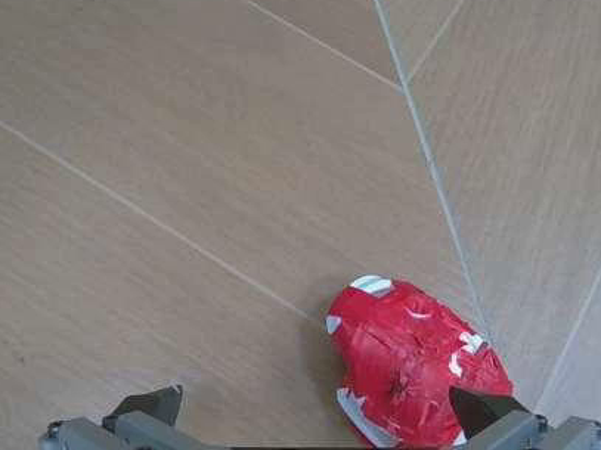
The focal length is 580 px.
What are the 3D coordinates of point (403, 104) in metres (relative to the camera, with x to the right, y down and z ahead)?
(0.058, -0.068, 0.333)

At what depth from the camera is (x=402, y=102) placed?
1.095 ft

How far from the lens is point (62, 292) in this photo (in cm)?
27.2

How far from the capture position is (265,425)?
0.858 feet

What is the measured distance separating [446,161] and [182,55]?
15.8 cm

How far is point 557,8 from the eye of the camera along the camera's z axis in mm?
373

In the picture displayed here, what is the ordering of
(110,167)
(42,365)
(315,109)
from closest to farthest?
(42,365), (110,167), (315,109)

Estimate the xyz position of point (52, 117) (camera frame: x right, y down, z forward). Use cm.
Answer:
(-13.0, -5.7, 30.5)

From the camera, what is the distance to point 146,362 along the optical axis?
0.265 metres

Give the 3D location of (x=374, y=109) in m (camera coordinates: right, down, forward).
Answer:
(0.041, -0.064, 0.330)

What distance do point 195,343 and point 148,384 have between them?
29 millimetres

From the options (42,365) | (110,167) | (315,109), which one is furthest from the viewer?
(315,109)

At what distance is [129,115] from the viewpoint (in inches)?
12.21

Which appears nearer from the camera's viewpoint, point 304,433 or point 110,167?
point 304,433

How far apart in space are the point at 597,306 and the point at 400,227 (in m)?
0.111

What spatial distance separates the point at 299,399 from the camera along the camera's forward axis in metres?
0.267

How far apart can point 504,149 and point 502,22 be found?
0.289 ft

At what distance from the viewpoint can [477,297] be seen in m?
0.296

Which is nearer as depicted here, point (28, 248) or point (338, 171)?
point (28, 248)

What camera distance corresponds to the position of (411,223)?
12.09 inches

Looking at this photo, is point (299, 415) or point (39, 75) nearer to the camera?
point (299, 415)

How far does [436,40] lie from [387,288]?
17.0cm

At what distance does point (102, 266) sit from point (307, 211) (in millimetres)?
106
